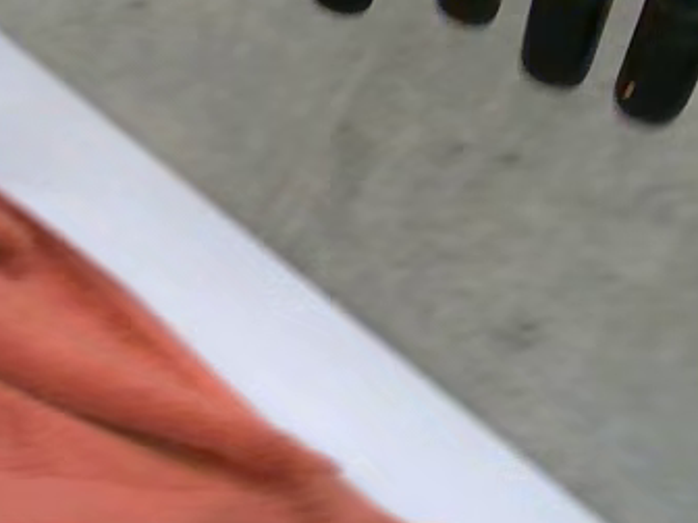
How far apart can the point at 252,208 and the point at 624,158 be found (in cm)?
29.0

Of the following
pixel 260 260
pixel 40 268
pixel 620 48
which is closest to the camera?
pixel 40 268

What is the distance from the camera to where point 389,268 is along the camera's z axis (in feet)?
2.038

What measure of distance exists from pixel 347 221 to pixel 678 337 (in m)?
0.248

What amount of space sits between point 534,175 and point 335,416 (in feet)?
0.712

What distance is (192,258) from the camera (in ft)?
1.872

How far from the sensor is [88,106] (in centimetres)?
72.1

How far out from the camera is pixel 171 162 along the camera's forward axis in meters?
0.699

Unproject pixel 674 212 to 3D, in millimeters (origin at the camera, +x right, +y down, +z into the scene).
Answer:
(208, -31, 530)

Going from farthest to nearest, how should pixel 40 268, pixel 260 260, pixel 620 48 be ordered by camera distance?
pixel 260 260, pixel 620 48, pixel 40 268

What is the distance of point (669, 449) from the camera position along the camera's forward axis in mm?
546

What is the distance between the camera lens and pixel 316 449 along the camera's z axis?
1.457 feet

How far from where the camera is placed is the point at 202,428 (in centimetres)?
39.2

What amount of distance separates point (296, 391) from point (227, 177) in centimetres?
24.8

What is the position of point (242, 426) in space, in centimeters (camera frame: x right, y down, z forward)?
(-5.3, 8.2, 40.2)

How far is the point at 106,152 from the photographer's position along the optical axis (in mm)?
651

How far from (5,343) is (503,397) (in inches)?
13.88

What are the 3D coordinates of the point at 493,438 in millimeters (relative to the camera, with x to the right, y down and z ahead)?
(103, 127, 587)

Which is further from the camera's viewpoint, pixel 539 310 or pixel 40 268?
pixel 539 310

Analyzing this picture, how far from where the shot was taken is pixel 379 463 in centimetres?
47.1

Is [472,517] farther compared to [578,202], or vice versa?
[578,202]

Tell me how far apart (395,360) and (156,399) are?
0.836 feet

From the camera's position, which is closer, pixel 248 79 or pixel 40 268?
pixel 40 268
